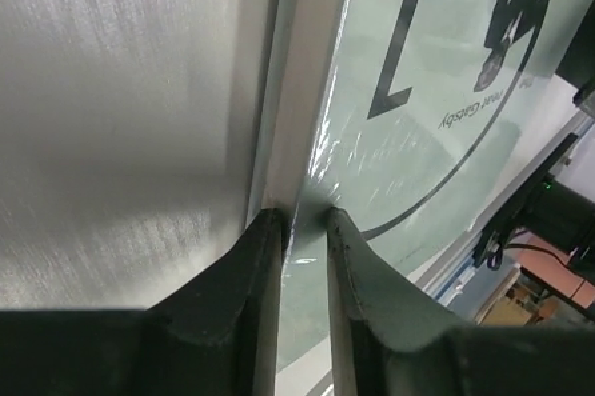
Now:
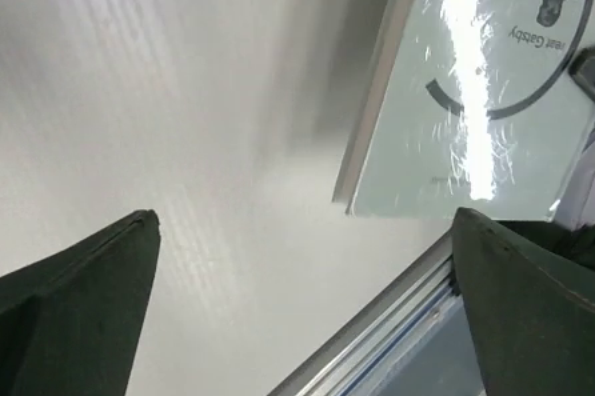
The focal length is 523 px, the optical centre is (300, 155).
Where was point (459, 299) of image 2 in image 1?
[472, 270]
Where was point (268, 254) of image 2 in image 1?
hidden
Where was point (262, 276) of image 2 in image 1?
hidden
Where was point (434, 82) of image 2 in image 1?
moved
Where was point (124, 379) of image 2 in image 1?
on the gripper
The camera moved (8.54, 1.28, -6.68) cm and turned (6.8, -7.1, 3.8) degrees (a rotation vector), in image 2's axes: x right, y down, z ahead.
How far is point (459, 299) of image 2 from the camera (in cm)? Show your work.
Same point in image 1: (472, 270)
Lens distortion: small
Without the rotation = (472, 270) rotated by (-6.8, 7.1, -3.8) degrees = (565, 330)
Parallax in x = 565 − 459 = 106 px
Pixels from centre = 565 − 300 = 265 px
Depth = (focal length × move right − pixels from centre × move ahead) / parallax = (523 × 8.54 − 265 × (-6.68)) / 106 = (4466.42 − (-1770.2)) / 106 = 6236.62 / 106 = 58.8 cm
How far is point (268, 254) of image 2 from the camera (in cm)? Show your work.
Same point in image 1: hidden, so can't triangulate
Estimated depth ≈ 30.9 cm
